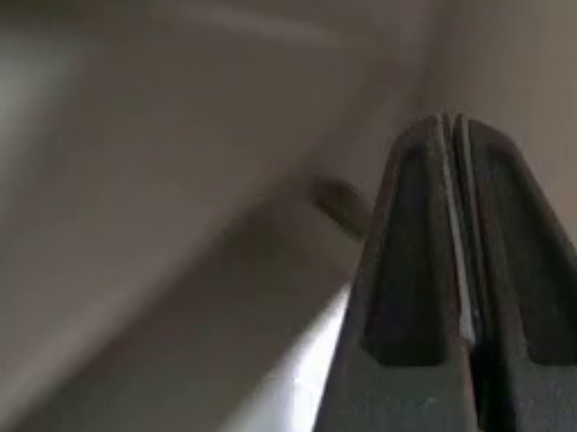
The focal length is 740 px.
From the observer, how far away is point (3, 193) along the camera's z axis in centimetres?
41.2

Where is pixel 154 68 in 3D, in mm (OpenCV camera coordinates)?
(-85, -97, 500)

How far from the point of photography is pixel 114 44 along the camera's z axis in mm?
515

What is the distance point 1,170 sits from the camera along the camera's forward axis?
16.70 inches

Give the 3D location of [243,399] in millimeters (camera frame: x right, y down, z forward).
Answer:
(-35, 155, 645)

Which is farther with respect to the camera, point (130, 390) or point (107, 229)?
point (130, 390)

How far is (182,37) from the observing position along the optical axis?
1.727 ft

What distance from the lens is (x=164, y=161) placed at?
0.440 m

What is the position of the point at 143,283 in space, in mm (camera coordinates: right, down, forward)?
(-69, 33, 383)

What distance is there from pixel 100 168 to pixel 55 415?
27.3 cm

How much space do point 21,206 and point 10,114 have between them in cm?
7.8

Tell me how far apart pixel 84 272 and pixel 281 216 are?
0.334 metres

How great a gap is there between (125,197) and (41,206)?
0.137 ft

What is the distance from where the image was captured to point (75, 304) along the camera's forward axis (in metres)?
0.370

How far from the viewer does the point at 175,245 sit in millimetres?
402

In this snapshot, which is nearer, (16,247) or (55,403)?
(16,247)

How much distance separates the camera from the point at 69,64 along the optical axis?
49.5 centimetres

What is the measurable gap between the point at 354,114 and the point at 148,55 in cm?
16.0

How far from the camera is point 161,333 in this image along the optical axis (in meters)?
0.678

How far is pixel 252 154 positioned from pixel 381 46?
139mm
